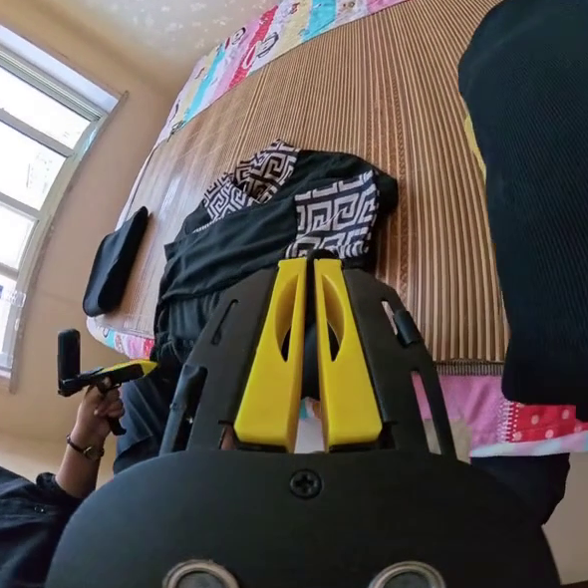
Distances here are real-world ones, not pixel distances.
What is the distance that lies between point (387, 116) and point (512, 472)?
53.3cm

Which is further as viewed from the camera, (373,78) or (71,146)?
(71,146)

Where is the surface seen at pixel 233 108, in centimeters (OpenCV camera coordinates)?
(-20.6, -60.2, 77.8)

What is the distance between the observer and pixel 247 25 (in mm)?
1154

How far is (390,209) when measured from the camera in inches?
13.69

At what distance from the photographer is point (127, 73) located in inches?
57.04

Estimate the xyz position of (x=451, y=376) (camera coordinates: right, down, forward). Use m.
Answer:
(0.157, 0.085, 0.248)

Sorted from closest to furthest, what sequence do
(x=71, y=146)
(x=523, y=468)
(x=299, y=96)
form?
(x=523, y=468)
(x=299, y=96)
(x=71, y=146)

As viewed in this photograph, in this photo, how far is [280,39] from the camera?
791mm

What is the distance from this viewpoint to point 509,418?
208mm

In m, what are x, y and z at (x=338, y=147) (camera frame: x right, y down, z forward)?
(0.077, -0.259, 0.447)

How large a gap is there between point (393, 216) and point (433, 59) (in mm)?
361

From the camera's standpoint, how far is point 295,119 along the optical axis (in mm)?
548

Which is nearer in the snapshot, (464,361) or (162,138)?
(464,361)

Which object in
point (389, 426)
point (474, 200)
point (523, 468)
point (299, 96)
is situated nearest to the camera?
point (389, 426)

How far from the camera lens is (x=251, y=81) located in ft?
2.552

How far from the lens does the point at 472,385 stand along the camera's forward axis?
0.235 m

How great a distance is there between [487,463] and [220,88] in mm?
1382

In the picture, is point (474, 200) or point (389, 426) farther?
point (474, 200)

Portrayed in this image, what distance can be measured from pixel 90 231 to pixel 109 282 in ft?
3.162

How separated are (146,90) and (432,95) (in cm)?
216.0

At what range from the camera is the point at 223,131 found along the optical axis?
76.2cm

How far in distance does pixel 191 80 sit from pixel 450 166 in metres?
1.759
